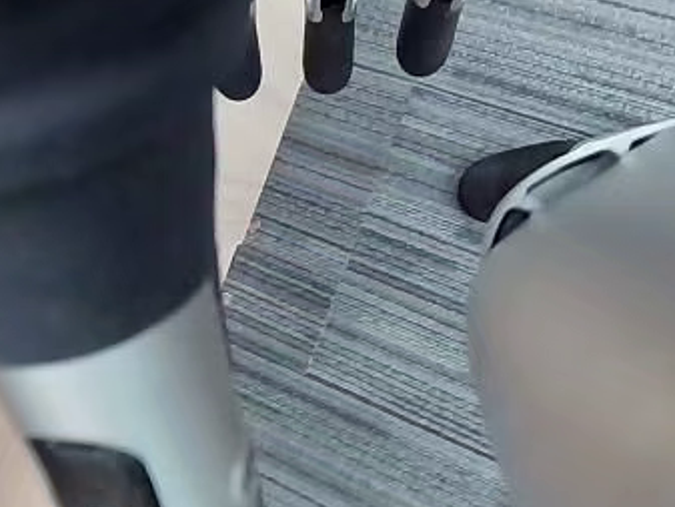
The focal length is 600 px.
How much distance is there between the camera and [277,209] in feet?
2.08

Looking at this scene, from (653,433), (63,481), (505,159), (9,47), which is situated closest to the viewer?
(9,47)

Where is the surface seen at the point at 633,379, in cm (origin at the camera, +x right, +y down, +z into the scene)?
(7.9, 3.4, 17.8)

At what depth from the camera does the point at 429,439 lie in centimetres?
61.8

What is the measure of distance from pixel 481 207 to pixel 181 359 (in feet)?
1.80

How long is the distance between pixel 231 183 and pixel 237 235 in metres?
0.06

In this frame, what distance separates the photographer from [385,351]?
2.039 feet

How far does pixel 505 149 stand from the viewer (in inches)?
23.50

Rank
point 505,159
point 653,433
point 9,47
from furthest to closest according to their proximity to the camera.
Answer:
point 505,159
point 653,433
point 9,47

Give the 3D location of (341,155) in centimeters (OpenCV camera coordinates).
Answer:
(0.3, -10.1, 62.2)

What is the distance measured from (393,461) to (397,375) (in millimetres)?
85

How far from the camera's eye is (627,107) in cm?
57.9

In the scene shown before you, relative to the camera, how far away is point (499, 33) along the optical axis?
0.59 m

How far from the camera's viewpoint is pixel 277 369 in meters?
0.64

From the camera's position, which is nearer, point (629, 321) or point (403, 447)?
point (629, 321)

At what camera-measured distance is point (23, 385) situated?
0.05 meters

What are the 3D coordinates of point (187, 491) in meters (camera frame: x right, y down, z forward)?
(-0.016, 0.025, 0.063)

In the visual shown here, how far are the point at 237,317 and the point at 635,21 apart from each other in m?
0.47

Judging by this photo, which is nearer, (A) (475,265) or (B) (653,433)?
(B) (653,433)

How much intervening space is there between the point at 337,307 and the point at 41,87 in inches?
23.38

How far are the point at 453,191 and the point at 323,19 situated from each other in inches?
17.35

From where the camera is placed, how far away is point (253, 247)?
0.64 meters

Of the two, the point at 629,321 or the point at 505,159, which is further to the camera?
the point at 505,159
